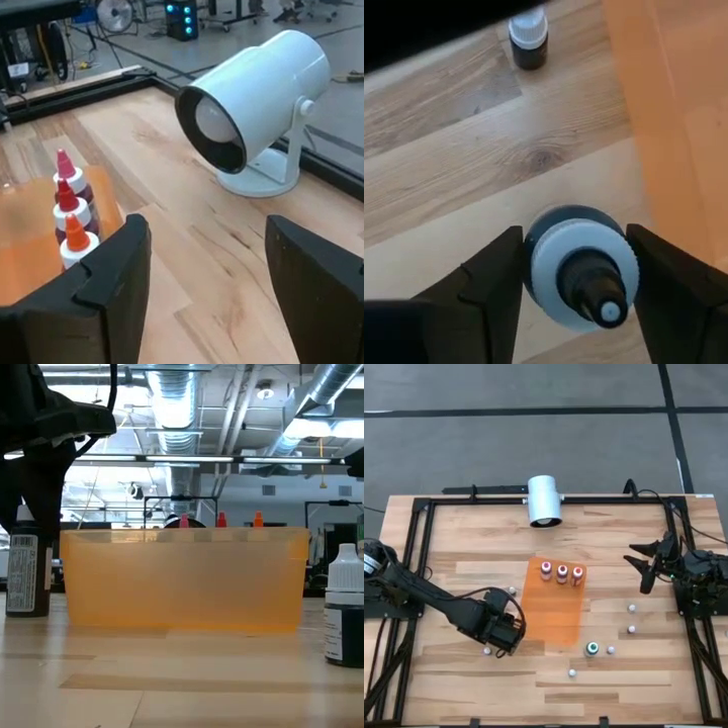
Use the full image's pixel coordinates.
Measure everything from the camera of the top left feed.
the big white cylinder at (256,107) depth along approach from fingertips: 25.8 centimeters
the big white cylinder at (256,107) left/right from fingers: 6.9 centimeters to the right
